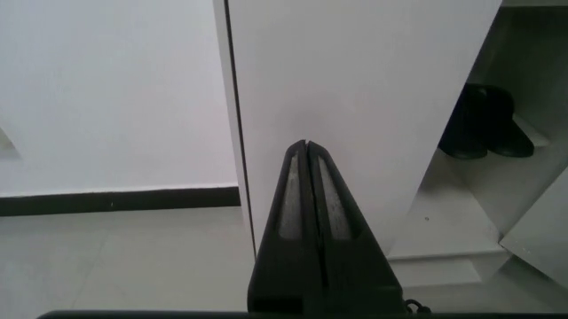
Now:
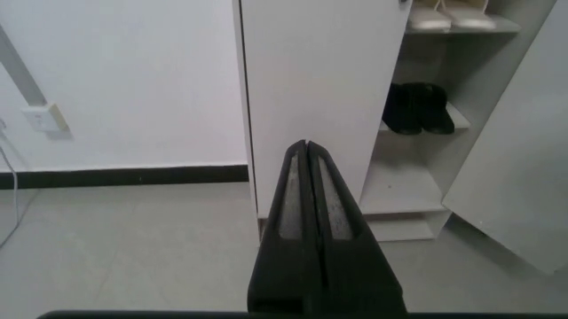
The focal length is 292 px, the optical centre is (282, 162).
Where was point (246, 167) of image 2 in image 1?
[237, 188]
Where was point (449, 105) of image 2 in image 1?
[515, 115]
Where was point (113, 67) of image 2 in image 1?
[60, 67]
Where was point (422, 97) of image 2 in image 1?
[478, 104]
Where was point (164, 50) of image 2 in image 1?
[126, 42]
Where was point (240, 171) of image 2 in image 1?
[232, 194]
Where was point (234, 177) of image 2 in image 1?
[226, 201]
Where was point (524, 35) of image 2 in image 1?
out of view
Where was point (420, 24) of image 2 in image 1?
out of view
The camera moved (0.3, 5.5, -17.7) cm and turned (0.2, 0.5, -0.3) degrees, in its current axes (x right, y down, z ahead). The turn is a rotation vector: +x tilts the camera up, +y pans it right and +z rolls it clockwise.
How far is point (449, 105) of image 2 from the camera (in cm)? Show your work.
Match in image 1: (515, 115)
Lens distortion: small
With the camera's turn undone = (515, 115) rotated by (-0.2, -0.5, 0.3) degrees = (511, 118)
Disparity in x = 511 − 449 = 62 px
Pixels from centre = 511 − 282 = 229 px
Depth = (focal length × move right − pixels from centre × move ahead) ÷ disparity = (292 × 0.3 − 229 × (-17.7)) ÷ 62 = (87.6 − (-4053.3)) ÷ 62 = 4140.9 ÷ 62 = 66.8 cm
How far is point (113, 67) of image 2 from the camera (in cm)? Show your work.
Match in image 1: (60, 67)
Lens distortion: small
With the camera's turn undone = (60, 67) rotated by (-0.2, -0.5, 0.3) degrees = (57, 66)
Disparity in x = 57 − 113 = -56 px
Pixels from centre = 57 − 282 = -225 px
Depth = (focal length × move right − pixels from centre × move ahead) ÷ disparity = (292 × 0.3 − (-225) × (-17.7)) ÷ (-56) = (87.6 − 3982.5) ÷ (-56) = -3894.9 ÷ (-56) = 69.6 cm
